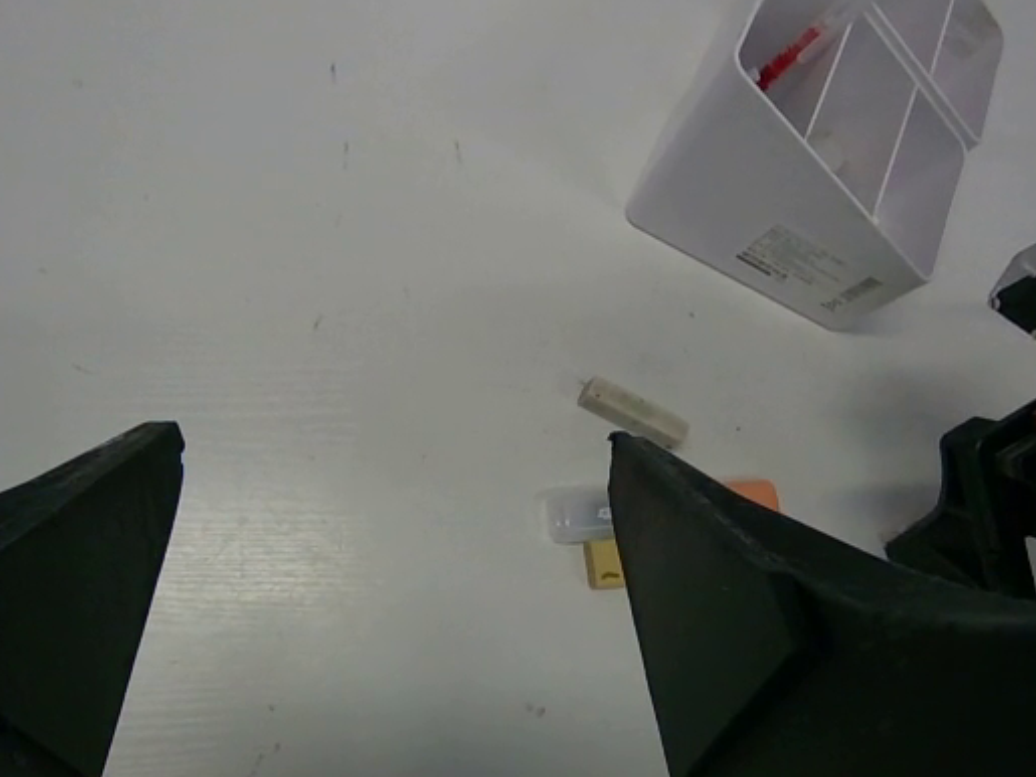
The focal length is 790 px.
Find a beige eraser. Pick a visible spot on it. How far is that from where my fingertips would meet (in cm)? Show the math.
Where the fingertips would meet: pixel (390, 446), depth: about 14.9 cm
Beige eraser: pixel (604, 399), depth: about 39.6 cm
Forward = object depth - fingertip depth = 39.6 - 14.9 = 24.7 cm
Right of the fingertips: about 9.7 cm
Down from the fingertips: about 0.4 cm
Distance = sqrt(forward^2 + right^2 + down^2) = sqrt(24.7^2 + 9.7^2 + 0.4^2) = 26.5 cm
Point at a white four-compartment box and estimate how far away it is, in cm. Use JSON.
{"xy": [809, 188], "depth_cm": 36.4}
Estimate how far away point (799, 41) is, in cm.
38.8
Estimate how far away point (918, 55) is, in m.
0.399
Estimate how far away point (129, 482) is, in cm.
12.6
